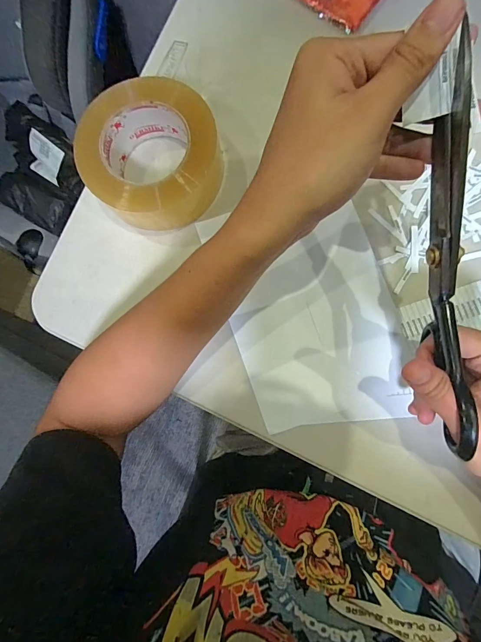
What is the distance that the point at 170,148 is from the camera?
1.156ft

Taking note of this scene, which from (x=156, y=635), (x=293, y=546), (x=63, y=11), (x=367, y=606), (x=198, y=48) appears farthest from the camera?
(x=63, y=11)

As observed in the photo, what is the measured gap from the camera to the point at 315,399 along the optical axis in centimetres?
31.4

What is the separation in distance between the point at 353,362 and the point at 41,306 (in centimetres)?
31.5

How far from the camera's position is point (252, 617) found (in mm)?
247

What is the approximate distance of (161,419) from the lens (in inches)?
41.87

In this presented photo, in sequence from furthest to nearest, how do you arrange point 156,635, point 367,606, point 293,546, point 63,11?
point 63,11
point 293,546
point 367,606
point 156,635

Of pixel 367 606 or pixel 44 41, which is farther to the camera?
pixel 44 41

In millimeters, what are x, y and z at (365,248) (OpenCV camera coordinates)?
(119, -69, 324)

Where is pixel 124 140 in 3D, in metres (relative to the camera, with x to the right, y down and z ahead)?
(-0.115, -0.178, 0.335)

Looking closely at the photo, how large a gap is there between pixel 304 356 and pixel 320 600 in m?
0.204

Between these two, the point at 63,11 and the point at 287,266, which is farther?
the point at 63,11

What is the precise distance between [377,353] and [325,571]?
0.671ft

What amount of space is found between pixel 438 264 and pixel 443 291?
0.018m

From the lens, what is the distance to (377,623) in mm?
269

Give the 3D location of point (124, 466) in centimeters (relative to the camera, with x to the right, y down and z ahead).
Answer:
(-34.8, 43.6, 101.6)

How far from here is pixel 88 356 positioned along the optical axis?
0.874ft

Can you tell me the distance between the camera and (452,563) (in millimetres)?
433

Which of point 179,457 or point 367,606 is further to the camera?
point 179,457

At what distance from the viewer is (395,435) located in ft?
1.003

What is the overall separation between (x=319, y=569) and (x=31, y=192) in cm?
106.6

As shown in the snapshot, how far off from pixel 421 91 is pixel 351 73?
0.042 m

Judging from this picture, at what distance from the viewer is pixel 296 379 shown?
1.044ft
